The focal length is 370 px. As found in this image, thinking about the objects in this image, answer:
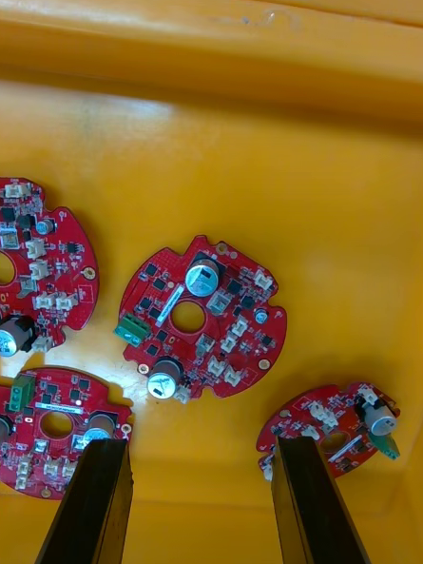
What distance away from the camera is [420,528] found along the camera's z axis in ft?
0.842

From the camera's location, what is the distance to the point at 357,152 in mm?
185

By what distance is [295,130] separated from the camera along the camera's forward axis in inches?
7.07

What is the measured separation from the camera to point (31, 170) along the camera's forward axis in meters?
0.180

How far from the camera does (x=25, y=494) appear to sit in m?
0.238

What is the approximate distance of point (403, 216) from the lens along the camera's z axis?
0.198m

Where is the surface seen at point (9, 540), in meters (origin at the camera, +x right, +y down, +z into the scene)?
(-0.127, 0.163, 0.234)

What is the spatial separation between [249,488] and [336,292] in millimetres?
155

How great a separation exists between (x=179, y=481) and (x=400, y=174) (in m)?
0.238

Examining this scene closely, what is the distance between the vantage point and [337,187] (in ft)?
0.626

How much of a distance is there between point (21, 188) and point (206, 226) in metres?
0.089

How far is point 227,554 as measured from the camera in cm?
24.8

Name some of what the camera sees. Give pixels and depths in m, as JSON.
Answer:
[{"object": "red boards", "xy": [202, 317], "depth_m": 0.210}]

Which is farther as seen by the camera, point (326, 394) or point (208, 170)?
point (326, 394)

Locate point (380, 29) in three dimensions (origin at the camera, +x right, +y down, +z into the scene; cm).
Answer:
(5.1, -7.6, 11.0)

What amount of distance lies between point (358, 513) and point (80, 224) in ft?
0.925

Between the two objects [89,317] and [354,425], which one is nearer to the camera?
[89,317]

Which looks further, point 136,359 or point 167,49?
point 136,359
